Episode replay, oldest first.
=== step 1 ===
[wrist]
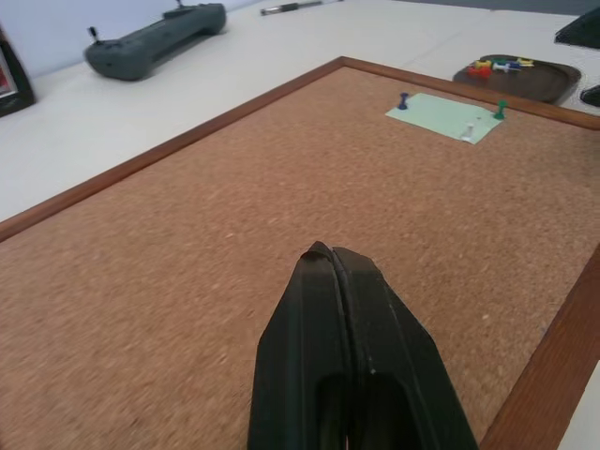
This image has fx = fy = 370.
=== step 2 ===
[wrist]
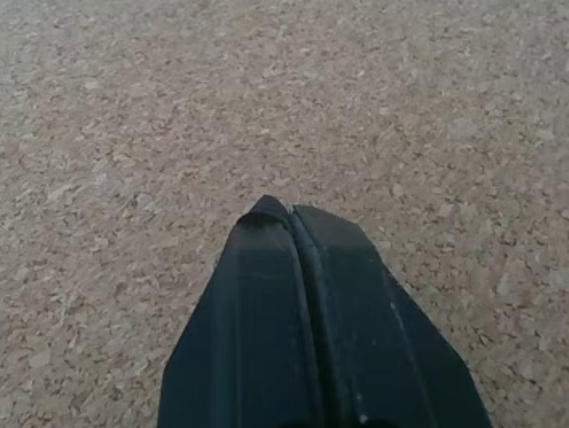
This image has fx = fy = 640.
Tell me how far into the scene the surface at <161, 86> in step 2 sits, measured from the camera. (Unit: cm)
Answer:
14.7 cm.
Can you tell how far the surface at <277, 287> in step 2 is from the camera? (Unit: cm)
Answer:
7.8 cm.
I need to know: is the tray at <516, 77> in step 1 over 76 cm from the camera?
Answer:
No.
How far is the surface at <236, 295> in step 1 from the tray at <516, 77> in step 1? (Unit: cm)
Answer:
31.2 cm.
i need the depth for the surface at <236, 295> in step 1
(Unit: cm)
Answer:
17.6 cm.
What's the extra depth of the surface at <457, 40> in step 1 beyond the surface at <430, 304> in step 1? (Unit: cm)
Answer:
27.3 cm.
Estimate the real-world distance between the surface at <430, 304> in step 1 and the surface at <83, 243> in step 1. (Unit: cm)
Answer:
19.4 cm.
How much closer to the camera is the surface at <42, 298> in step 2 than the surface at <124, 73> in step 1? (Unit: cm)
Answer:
32.1 cm.
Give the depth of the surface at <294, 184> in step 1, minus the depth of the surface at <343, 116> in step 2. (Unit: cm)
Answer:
9.8 cm.
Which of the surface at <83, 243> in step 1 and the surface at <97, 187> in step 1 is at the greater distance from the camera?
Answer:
The surface at <97, 187> in step 1.
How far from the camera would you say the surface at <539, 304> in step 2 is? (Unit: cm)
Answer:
10.4 cm.
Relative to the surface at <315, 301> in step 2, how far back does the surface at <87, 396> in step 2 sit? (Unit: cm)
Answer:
2.0 cm.
